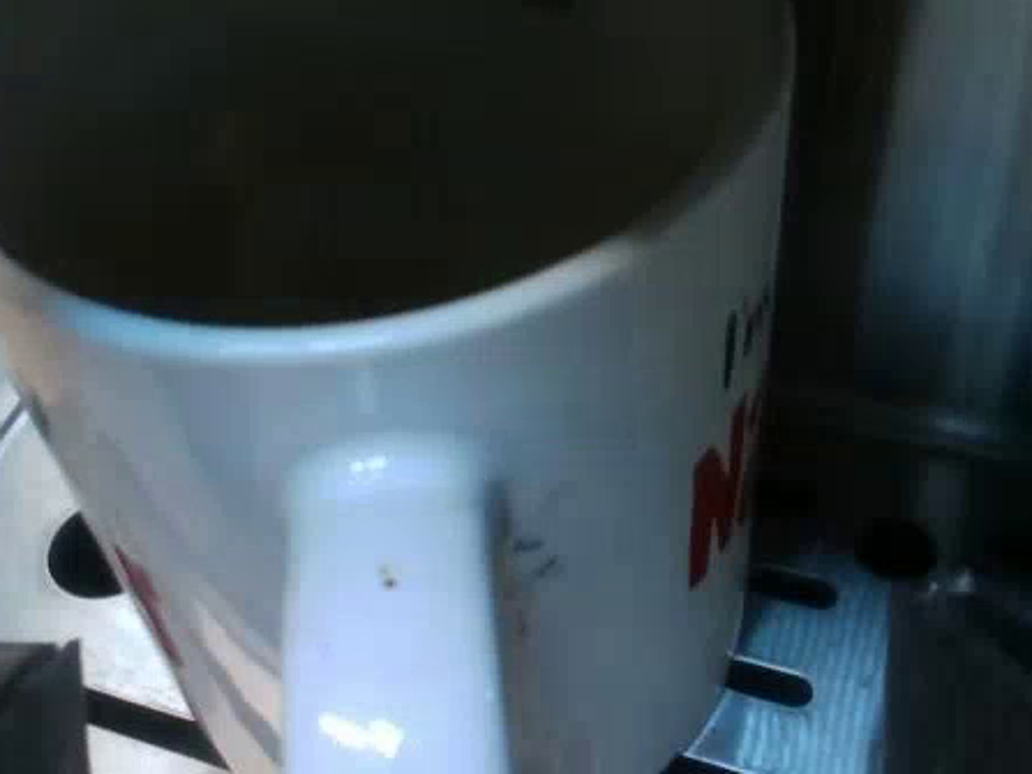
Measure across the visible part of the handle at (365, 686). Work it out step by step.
True size ≈ 1.5 cm
Edges: (286, 692), (498, 676)
Size in pixels = √((498 − 286)² + (692 − 676)²) = 213 px
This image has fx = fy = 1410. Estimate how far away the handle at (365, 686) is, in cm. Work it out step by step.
Distance from the camera = focal length × true size ÷ size in pixels = 1410 × 1.5 ÷ 213 = 9.9 cm
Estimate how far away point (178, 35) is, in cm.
15.9
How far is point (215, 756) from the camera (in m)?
0.188
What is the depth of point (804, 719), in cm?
18.5
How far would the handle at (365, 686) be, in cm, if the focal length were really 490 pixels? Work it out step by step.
Distance from the camera = focal length × true size ÷ size in pixels = 490 × 1.5 ÷ 213 = 3.5 cm
